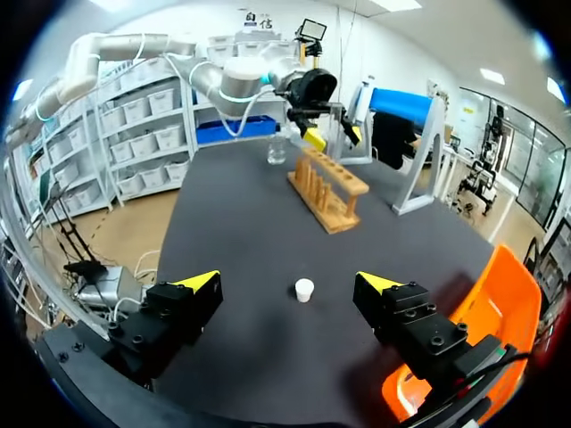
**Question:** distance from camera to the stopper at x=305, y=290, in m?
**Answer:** Roughly 0.205 m from the viewpoint.

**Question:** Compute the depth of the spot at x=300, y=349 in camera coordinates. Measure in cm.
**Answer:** Its depth is about 16.4 cm.

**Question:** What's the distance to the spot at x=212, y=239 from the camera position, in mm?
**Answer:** Approximately 312 mm.

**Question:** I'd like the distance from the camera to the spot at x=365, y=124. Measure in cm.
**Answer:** I'd say 54.6 cm.

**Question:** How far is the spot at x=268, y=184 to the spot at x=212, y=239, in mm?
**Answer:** I get 222 mm.

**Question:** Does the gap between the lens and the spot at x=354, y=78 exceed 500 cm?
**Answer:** no

